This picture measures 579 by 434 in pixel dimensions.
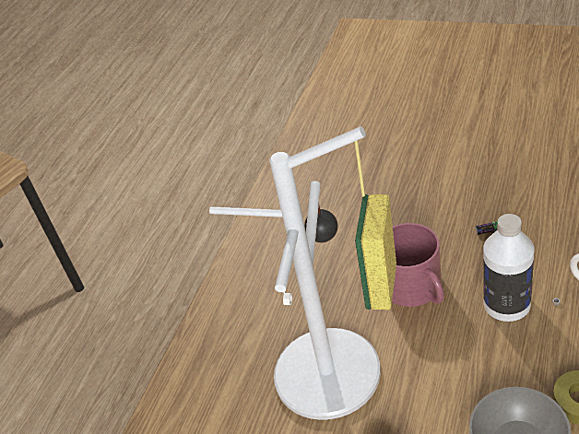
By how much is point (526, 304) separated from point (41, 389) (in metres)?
1.47

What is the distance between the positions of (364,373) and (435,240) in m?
0.22

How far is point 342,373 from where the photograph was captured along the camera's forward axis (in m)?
1.08

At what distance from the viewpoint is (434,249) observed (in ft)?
3.83

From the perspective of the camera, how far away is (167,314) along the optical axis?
227.9 centimetres

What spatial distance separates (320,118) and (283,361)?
1.892 feet

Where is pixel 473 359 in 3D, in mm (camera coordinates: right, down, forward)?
(248, 193, 1080)

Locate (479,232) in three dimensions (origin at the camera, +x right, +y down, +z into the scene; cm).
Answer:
(29.4, 2.4, 123.9)

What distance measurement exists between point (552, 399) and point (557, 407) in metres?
0.01

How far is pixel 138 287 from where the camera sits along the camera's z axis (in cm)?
237.5

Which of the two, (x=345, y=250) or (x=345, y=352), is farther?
(x=345, y=250)

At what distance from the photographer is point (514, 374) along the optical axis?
1.05 m

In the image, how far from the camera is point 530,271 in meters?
1.06

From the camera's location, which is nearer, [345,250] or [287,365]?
[287,365]

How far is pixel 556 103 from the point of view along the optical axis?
1.46 meters

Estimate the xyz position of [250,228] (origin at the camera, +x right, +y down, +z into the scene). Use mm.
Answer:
(-64, 20, 1344)

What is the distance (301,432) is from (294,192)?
0.35 metres

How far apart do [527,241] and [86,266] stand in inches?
67.15

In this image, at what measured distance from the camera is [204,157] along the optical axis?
2.78 m

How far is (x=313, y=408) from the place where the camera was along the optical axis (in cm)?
105.1
